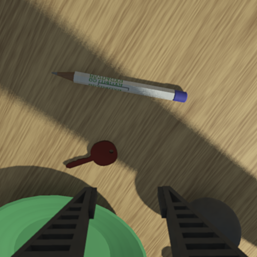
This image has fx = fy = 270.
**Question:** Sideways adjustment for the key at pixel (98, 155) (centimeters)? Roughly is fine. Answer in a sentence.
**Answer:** Seen from the wrist camera, the key at pixel (98, 155) is offset from the fingertips by 3 cm to the left.

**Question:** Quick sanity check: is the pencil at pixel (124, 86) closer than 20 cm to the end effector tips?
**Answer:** Yes

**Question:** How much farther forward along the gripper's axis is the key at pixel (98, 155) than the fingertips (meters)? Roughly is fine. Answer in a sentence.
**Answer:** Along the gripper's pointing direction, the key at pixel (98, 155) lies ahead of the fingertips by 0.13 m.

